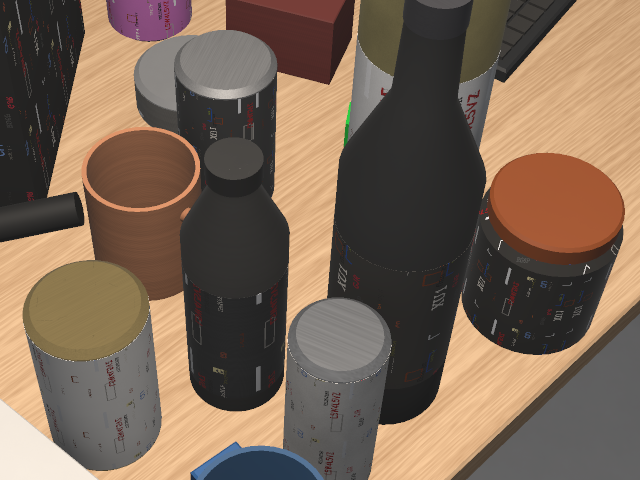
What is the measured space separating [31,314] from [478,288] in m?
0.28

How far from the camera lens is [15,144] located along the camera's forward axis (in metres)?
0.74

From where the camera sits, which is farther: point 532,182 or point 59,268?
point 532,182

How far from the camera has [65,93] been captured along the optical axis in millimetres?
862

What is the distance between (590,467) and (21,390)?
47.84 inches

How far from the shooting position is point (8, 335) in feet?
2.42

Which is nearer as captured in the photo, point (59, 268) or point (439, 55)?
point (439, 55)

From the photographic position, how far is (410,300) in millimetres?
611

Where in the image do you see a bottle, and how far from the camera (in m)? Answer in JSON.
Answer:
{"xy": [412, 205], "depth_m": 0.560}

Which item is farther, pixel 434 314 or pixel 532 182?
pixel 532 182

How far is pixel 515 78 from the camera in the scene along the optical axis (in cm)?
92.0

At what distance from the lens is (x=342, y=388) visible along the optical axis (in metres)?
0.57

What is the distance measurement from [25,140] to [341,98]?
0.26 m

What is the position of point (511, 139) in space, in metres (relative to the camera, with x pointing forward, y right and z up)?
(0.874, 0.145, 0.076)

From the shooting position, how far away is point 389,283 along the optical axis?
1.973 feet

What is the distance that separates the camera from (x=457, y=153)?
0.56 meters

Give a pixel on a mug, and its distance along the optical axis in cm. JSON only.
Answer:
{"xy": [141, 182], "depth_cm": 77.4}

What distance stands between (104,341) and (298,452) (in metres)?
0.13

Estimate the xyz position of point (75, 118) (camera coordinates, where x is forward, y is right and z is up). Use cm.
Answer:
(86.7, -18.4, 9.1)
